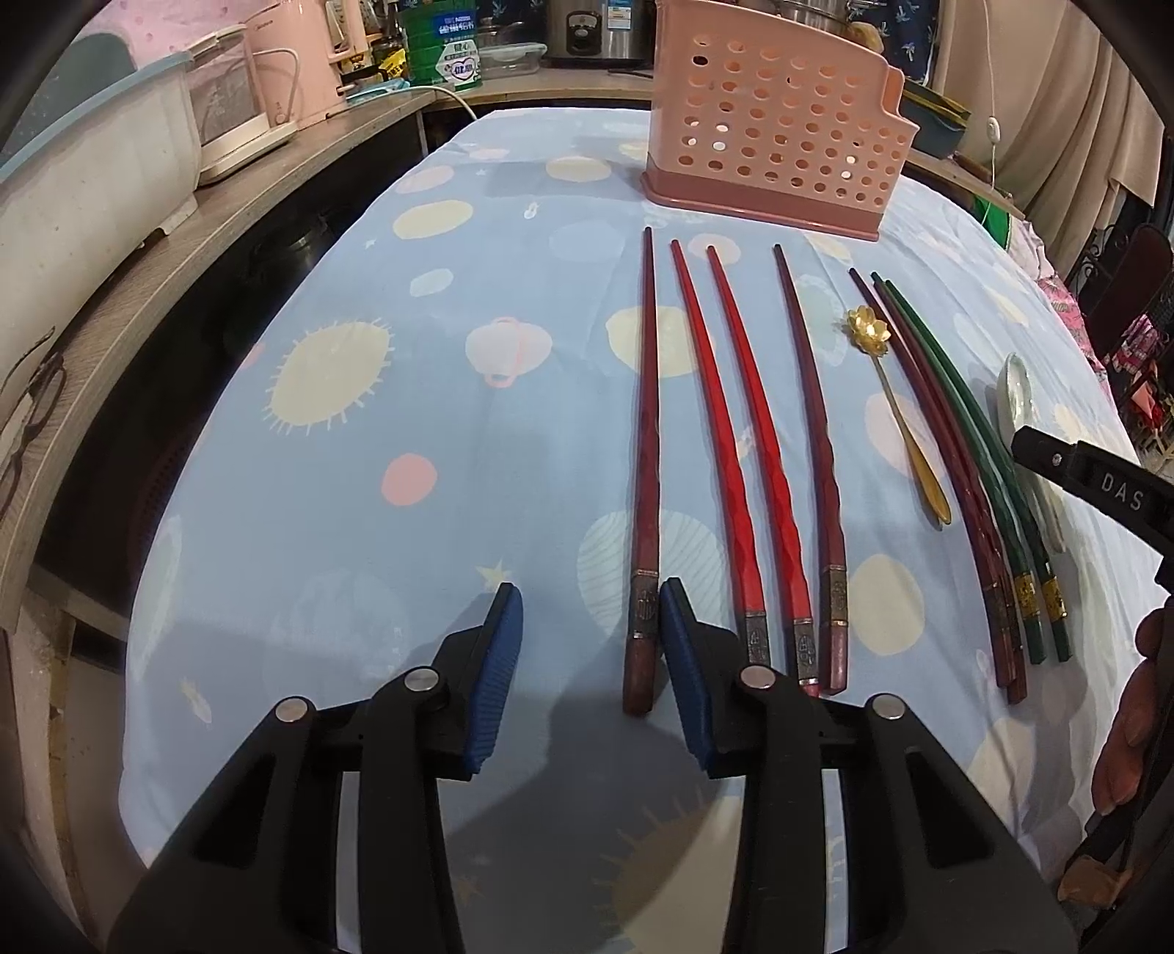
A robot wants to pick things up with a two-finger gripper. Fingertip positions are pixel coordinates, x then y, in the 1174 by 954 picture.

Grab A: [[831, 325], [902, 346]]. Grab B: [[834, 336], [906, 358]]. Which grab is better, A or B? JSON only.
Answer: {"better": "A", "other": "slips"}

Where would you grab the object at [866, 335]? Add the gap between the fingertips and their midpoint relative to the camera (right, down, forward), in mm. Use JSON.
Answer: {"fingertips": [[828, 307], [902, 356]], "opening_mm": 46, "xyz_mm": [140, -73, 188]}

